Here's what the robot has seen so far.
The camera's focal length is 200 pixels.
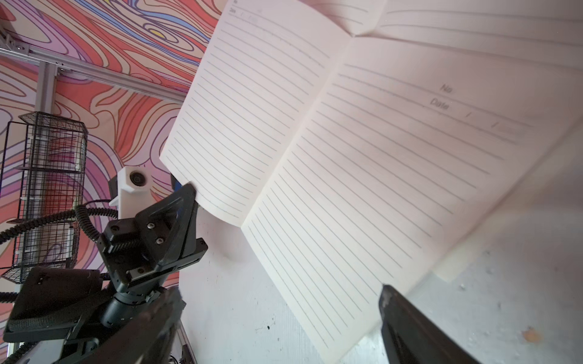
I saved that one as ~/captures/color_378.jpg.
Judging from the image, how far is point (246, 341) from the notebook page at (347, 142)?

301 millimetres

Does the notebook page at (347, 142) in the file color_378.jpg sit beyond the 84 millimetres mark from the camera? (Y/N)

Y

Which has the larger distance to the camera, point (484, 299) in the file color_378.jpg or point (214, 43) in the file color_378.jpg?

point (214, 43) in the file color_378.jpg

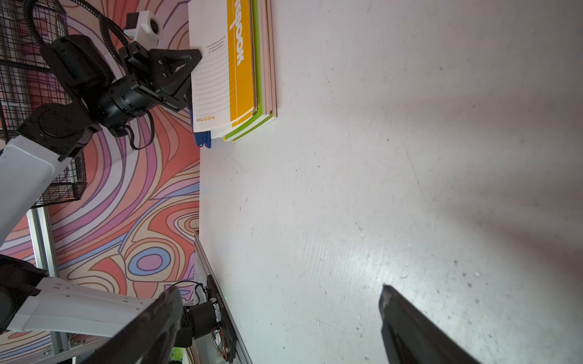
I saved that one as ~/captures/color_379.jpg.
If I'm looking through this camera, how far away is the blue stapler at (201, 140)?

515 millimetres

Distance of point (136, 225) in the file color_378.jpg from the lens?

242 millimetres

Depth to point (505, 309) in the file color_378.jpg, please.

101 millimetres

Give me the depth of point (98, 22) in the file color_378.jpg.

478 millimetres

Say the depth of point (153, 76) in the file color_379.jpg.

331 millimetres

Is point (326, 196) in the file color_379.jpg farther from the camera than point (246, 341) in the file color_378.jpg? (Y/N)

N

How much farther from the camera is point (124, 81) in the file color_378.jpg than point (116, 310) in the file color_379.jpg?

309 millimetres

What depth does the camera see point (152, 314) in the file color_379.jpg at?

75 millimetres

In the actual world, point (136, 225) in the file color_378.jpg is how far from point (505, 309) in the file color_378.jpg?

317 millimetres

